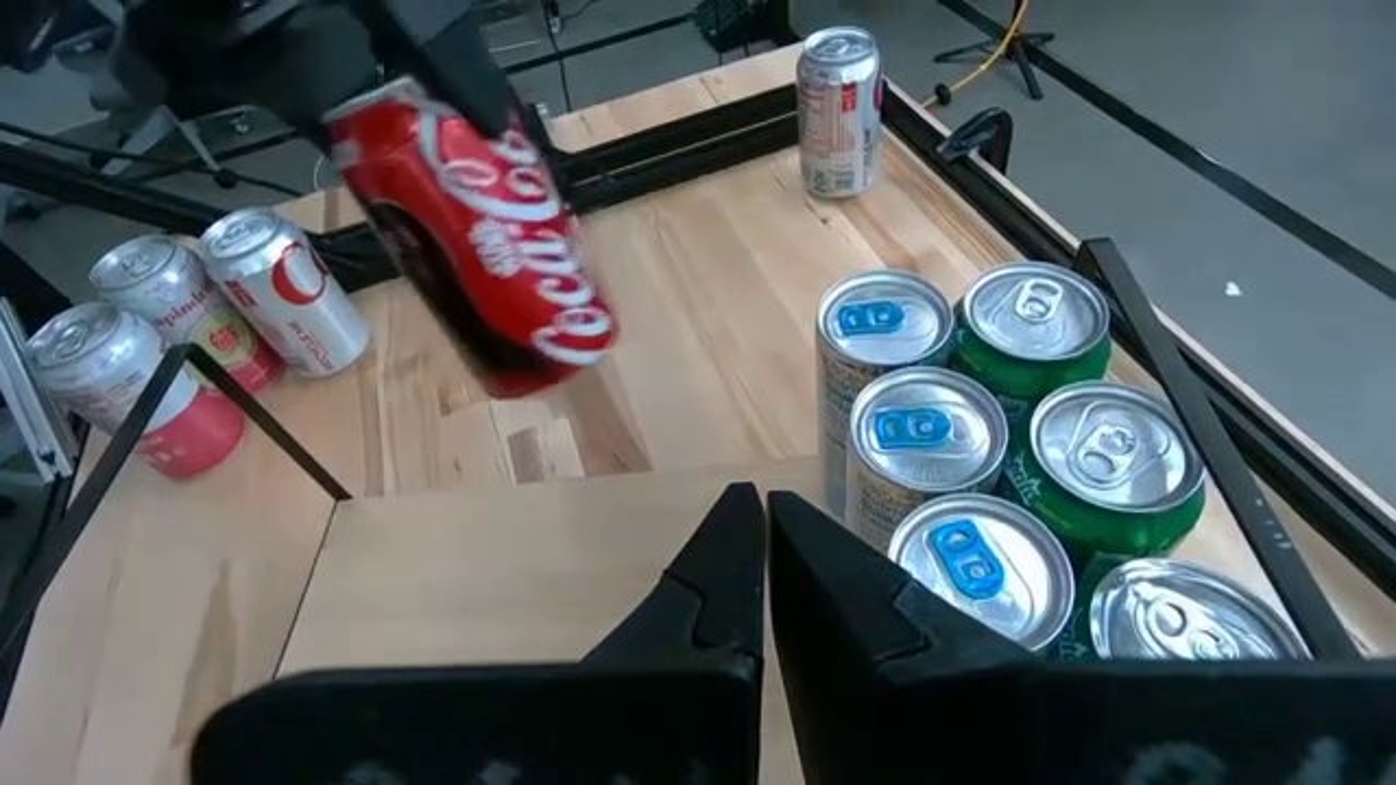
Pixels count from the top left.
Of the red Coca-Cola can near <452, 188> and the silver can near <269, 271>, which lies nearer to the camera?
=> The closer one is the red Coca-Cola can.
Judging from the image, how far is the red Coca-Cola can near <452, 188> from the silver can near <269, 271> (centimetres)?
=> roughly 32.0 cm
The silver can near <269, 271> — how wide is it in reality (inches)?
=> Around 2.5 in across.
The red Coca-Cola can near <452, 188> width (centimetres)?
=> About 6.3 cm, judging by the image.
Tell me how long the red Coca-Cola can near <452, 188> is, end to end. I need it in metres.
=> around 0.116 m
